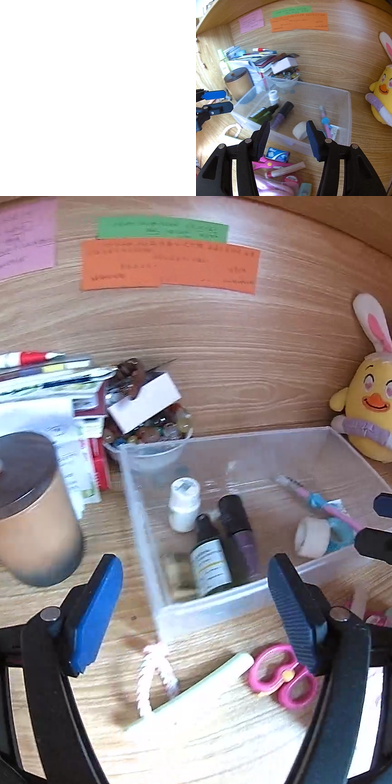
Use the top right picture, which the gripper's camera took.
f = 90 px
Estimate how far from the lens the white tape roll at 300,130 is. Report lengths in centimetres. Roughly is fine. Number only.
19
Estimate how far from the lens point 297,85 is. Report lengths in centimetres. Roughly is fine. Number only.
26
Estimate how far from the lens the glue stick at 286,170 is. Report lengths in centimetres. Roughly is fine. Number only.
14
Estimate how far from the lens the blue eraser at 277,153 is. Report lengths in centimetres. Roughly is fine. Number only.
18
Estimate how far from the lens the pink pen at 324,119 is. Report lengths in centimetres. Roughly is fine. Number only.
22
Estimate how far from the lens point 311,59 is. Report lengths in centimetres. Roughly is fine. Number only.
32
